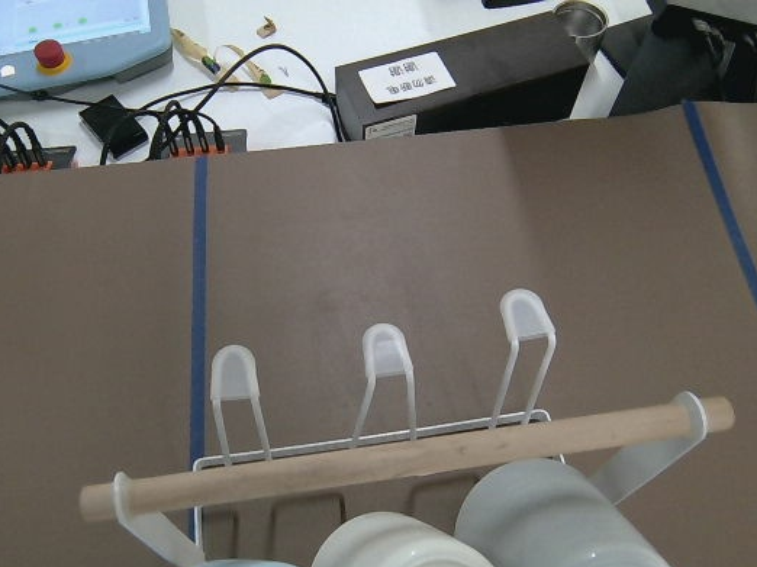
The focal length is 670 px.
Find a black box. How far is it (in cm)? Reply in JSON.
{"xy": [516, 71], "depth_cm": 62.6}
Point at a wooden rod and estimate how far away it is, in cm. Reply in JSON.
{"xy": [569, 435], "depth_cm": 25.5}
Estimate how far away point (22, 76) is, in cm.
70.6
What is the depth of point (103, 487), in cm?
25.0
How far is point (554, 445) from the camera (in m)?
0.255
